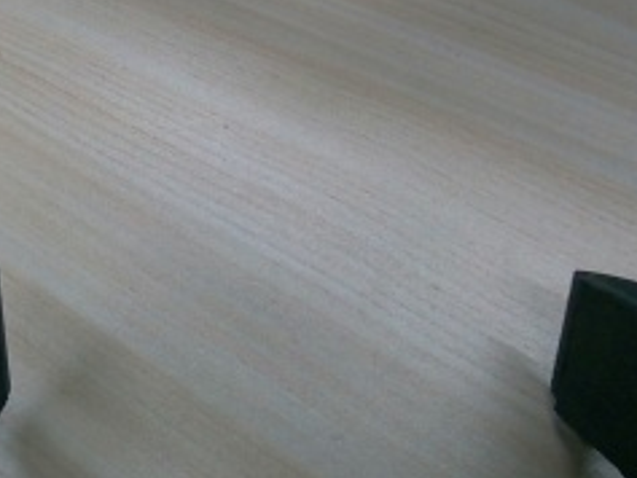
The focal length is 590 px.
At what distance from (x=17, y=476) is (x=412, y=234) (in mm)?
85

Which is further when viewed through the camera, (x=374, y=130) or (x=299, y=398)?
(x=374, y=130)

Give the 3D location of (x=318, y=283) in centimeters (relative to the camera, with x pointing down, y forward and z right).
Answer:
(0.8, 11.3, 0.0)

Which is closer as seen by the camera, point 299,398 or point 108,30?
point 299,398

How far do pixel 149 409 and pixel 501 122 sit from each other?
0.315ft

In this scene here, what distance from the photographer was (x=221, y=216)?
4.67 inches

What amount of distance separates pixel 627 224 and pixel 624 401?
0.179 feet

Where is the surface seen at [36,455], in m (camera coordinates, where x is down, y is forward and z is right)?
(0.037, 0.092, -0.048)

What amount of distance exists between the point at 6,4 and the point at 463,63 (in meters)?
0.119

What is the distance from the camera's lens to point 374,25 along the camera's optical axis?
0.490 ft

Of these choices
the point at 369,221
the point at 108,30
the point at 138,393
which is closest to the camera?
the point at 138,393

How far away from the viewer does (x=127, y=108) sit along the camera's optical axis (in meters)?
0.131

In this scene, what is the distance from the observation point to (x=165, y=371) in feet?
0.334

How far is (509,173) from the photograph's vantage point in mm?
129

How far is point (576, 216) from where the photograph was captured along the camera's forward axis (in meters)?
0.125

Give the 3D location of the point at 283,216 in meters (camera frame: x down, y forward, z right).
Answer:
(-0.005, 0.120, -0.007)

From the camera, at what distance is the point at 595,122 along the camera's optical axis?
0.138 metres

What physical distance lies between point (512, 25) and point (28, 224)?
0.404 ft

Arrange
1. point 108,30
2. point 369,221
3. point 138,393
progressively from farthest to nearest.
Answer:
1. point 108,30
2. point 369,221
3. point 138,393

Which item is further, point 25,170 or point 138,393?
point 25,170

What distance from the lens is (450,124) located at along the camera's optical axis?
13.5cm

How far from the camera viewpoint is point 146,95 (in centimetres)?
13.4

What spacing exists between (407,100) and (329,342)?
0.061 meters
